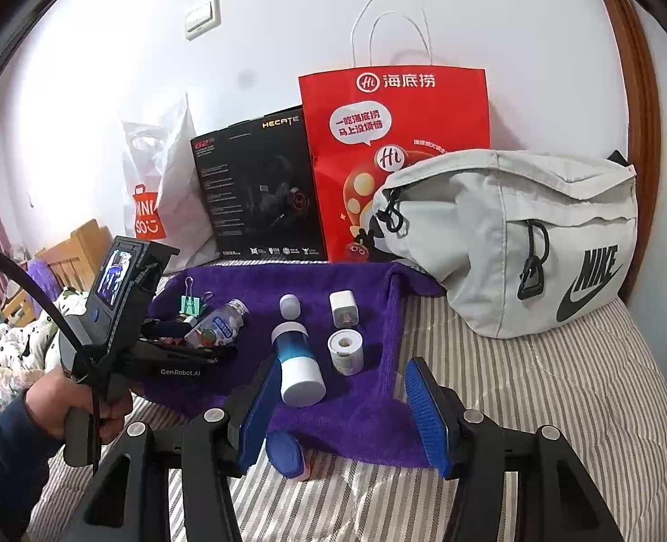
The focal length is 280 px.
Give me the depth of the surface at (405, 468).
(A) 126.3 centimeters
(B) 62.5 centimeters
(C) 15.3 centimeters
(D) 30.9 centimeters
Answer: C
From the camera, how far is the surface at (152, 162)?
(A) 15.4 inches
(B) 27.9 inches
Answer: A
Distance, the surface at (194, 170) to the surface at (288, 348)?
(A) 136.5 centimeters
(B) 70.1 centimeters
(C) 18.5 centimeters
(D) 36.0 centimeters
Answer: D
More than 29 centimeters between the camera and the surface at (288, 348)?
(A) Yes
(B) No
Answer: B
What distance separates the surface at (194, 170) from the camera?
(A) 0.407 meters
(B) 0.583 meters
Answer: A
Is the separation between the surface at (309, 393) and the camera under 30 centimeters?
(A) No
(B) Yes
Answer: B
